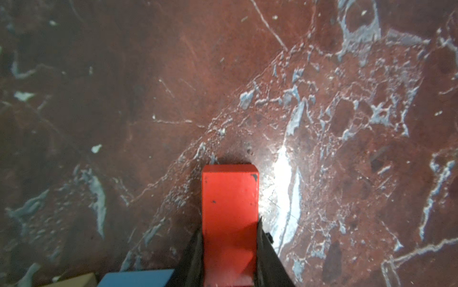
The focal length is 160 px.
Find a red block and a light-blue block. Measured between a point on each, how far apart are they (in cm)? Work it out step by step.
Red block: pixel (229, 181), depth ≈ 8.0 cm
Light-blue block: pixel (153, 278), depth ≈ 9.2 cm
Gap in the image plane ≈ 7.0 cm
Depth gap = 9.2 − 8.0 = 1.2 cm
Straight-line distance = √(gap in the image plane² + depth gap²) = √(7.0² + 1.2²) = 7.1 cm
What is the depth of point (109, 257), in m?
0.094
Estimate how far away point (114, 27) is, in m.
0.081
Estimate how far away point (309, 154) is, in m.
0.101
